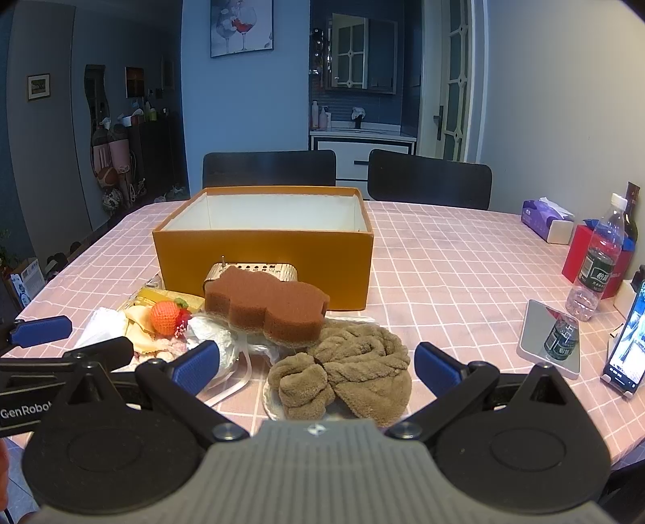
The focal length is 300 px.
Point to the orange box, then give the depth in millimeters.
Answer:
[326, 258], 369 millimeters

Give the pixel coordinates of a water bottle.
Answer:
(597, 266)

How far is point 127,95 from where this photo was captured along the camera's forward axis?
8.103 feet

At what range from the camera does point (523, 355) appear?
320mm

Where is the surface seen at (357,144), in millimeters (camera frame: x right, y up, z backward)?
(248, 842, -2045)

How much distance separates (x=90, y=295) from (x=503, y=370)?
0.638 meters

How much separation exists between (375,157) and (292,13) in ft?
4.949

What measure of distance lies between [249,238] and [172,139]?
3.555m

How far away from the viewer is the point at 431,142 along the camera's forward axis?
191.7 cm

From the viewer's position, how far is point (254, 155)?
2.837 ft

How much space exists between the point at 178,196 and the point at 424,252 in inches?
130.55

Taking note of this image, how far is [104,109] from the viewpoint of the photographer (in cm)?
217.2

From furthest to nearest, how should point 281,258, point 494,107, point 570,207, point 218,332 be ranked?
point 494,107, point 570,207, point 281,258, point 218,332

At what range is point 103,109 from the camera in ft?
7.069

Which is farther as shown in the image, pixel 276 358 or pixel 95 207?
pixel 95 207

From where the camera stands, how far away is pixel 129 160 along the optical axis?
2476mm

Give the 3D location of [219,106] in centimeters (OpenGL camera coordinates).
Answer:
(-70.8, 108.4, -182.2)

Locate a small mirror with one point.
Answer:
(551, 339)

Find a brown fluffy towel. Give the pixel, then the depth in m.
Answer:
[347, 371], 0.245 m

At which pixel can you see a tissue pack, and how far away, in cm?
(547, 220), 63.8 cm

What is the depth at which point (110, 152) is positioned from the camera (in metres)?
2.345

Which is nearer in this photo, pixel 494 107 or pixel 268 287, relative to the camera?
pixel 268 287

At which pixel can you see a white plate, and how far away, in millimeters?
(271,403), 266 millimeters
